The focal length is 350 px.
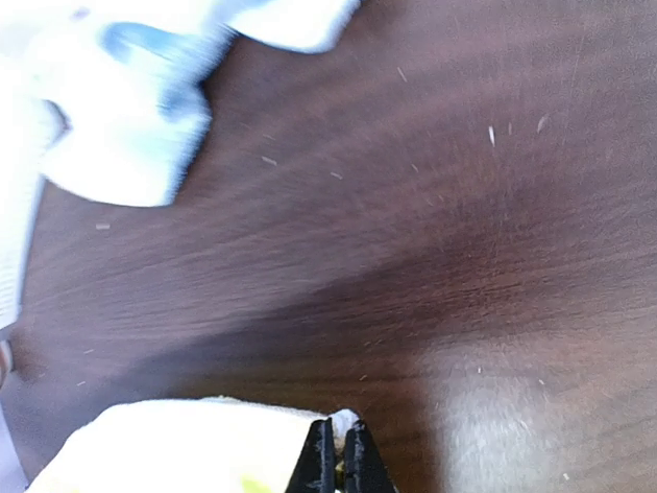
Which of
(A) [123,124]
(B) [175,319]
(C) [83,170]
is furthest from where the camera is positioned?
(C) [83,170]

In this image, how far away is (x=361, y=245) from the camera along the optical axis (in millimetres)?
158

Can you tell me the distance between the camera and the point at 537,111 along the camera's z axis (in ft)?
0.416

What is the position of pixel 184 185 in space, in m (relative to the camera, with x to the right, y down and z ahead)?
(-0.088, -0.037, 0.202)

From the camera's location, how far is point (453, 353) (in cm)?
14.2

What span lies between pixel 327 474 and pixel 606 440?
0.141 m

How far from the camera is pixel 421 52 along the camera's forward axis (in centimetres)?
14.7

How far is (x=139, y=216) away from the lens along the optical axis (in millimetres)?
220

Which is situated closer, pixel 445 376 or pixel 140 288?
pixel 445 376

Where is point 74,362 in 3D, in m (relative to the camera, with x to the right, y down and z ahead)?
(-0.246, 0.112, 0.269)

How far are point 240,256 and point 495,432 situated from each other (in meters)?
0.155

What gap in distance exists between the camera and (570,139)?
0.397ft

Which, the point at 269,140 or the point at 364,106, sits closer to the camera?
the point at 364,106

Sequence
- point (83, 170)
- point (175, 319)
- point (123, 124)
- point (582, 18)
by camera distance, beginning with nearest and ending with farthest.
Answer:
point (582, 18)
point (123, 124)
point (175, 319)
point (83, 170)

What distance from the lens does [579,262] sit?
4.75 inches

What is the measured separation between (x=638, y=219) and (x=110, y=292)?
329 millimetres

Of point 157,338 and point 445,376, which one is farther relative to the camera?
point 157,338

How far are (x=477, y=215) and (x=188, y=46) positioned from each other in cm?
16.4

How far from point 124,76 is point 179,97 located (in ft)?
0.116

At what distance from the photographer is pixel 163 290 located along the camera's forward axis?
8.25 inches

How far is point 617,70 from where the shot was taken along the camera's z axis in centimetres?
10.9

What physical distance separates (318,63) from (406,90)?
0.050m

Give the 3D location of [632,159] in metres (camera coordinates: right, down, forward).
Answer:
(0.130, -0.037, 0.109)
